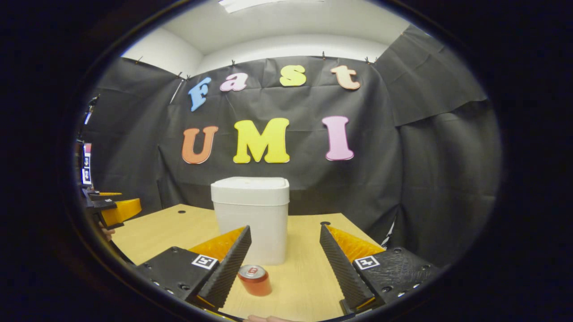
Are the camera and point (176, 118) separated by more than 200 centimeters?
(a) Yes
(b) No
b

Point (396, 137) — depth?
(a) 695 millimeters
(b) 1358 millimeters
a

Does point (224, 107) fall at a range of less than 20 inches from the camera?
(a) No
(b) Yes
a

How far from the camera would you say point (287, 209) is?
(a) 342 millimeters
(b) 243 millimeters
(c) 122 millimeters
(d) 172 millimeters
a

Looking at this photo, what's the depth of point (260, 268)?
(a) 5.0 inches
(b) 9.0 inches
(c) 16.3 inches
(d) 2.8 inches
b

